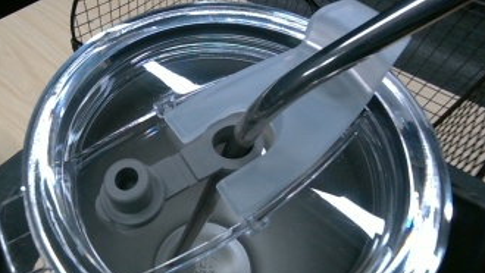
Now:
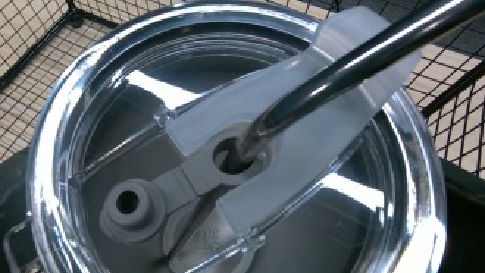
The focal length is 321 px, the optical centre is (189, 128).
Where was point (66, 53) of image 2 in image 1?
hidden
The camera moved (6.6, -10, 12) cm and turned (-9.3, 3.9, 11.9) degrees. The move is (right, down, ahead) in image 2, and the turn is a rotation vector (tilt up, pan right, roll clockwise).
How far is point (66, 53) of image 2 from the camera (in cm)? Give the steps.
In image 1: hidden, so can't triangulate
Estimated depth ≈ 30.9 cm
